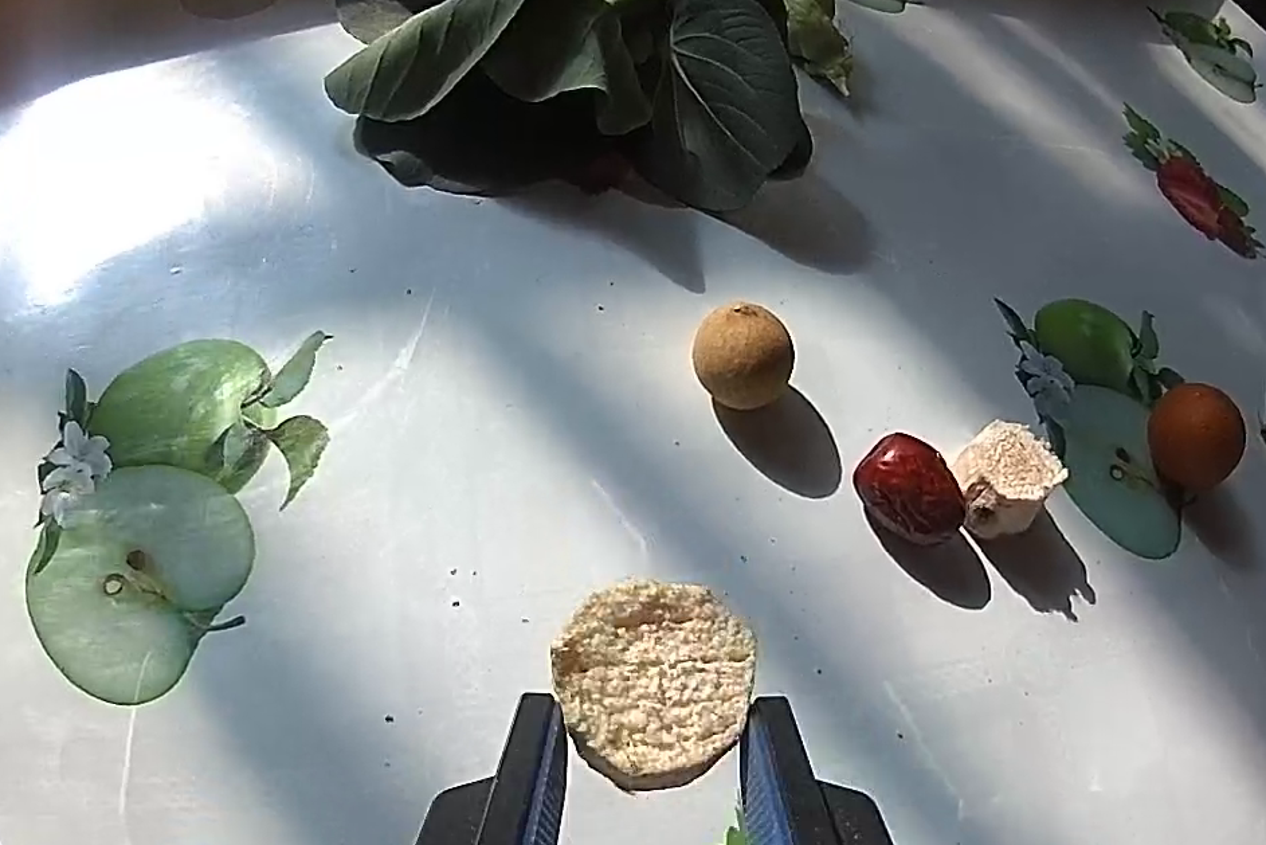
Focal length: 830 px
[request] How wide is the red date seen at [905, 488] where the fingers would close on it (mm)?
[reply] 22 millimetres
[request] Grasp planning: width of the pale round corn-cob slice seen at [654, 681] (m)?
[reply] 0.03 metres
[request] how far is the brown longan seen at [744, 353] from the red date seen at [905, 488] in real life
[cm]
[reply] 5 centimetres
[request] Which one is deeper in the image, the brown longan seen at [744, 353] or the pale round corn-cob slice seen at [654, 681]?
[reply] the brown longan
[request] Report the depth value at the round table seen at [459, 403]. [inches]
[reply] 7 inches
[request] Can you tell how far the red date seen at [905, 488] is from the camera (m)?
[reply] 0.18 metres
